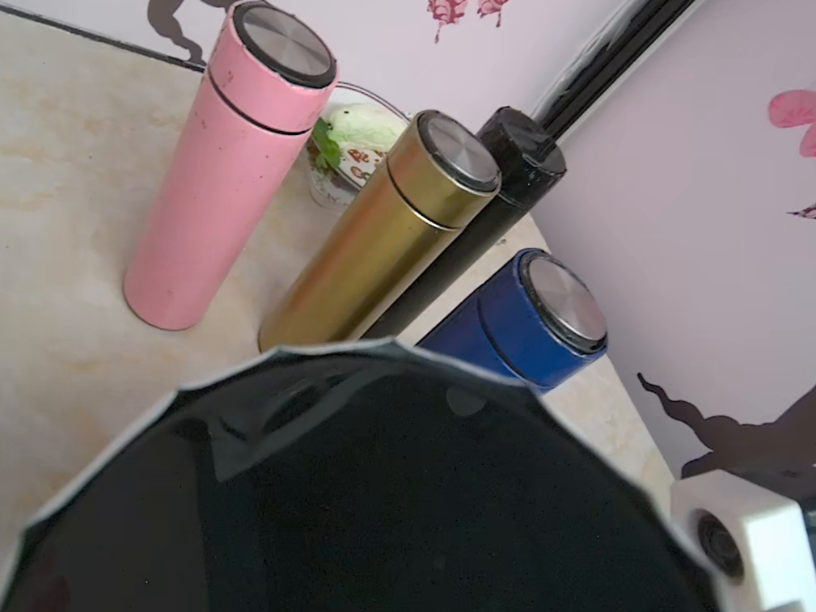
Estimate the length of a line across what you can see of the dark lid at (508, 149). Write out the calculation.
Physical size ≈ 5.9 cm
Endpoints: (484, 125), (549, 188)
Apparent size = √((549 - 484)² + (188 - 125)²) = 91 px
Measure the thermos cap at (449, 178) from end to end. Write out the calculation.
Physical size ≈ 5.8 cm
Endpoints: (403, 132), (479, 208)
Apparent size = √((479 - 403)² + (208 - 132)²) = 107 px
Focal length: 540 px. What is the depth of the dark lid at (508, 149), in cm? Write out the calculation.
Depth = focal length × physical size / apparent size = 540 × 5.9 / 91 = 35.0 cm
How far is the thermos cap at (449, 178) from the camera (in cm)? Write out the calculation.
Depth = focal length × physical size / apparent size = 540 × 5.8 / 107 = 29.3 cm
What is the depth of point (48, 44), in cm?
50.3
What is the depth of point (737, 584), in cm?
16.8
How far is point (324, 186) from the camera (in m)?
0.598
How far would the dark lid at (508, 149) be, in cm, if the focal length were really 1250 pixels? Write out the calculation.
Depth = focal length × physical size / apparent size = 1250 × 5.9 / 91 = 81.0 cm
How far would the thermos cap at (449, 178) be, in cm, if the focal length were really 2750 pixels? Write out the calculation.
Depth = focal length × physical size / apparent size = 2750 × 5.8 / 107 = 149.1 cm
